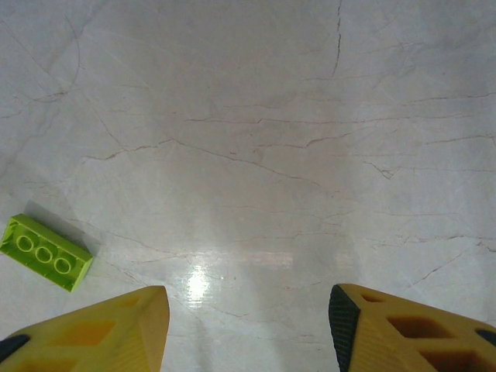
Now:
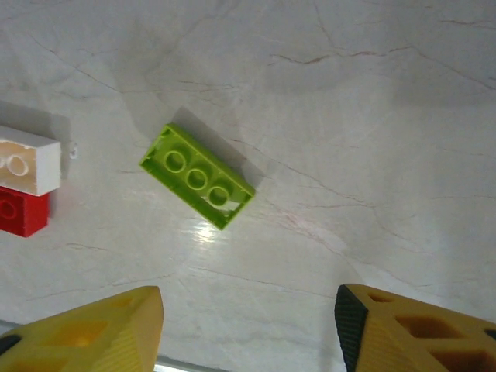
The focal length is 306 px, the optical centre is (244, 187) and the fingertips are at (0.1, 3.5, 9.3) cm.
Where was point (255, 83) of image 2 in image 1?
[75, 177]
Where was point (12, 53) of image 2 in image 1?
out of view
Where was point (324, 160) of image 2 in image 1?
[139, 226]
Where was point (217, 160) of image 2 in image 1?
[58, 238]
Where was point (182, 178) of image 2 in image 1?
[33, 255]
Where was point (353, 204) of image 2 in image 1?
[170, 256]
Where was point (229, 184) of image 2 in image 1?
[69, 255]
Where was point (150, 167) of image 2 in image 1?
[8, 250]
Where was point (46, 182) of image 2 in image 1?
out of view
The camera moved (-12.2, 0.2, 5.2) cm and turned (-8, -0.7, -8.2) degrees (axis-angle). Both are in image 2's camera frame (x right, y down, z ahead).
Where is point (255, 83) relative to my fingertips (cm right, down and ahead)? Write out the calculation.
Same point in image 1: (75, 177)
Lens distortion: small
Without the rotation = (75, 177) rotated by (8, 0.7, 8.2) degrees = (83, 110)
Shift in x = 83 − 255 = -172 px
Pixels from centre = 83 − 244 = -161 px
Depth = (focal length × move right − pixels from centre × move ahead) ÷ shift = (306 × (-12.2) − (-161) × 5.2) ÷ (-172) = (-3733.2 − (-837.2)) ÷ (-172) = -2896 ÷ (-172) = 16.8 cm
Right of the camera = (x − centre x) × depth ÷ focal length = (255 − 244) × 16.8 ÷ 306 = 0.6 cm
Down from the camera = (y − centre y) × depth ÷ focal length = (83 − 187) × 16.8 ÷ 306 = -5.7 cm
From the fingertips = (right, down, depth) − fingertips = (0.6, -5.7, 16.8) − (0.1, 3.5, 9.3) = (0.5, -9.2, 7.5) cm
Between the fingers? no
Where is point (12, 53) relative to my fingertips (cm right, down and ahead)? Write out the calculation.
Same point in image 1: out of view, so can't triangulate
Estimated depth ≈ 18.1 cm
Right of the camera ≈ -13.9 cm
Down from the camera ≈ -8.0 cm
From the fingertips = (right, down, depth) − fingertips = (-13.9, -8.0, 18.1) − (0.1, 3.5, 9.3) = (-14.0, -11.5, 8.8) cm
Between the fingers? no
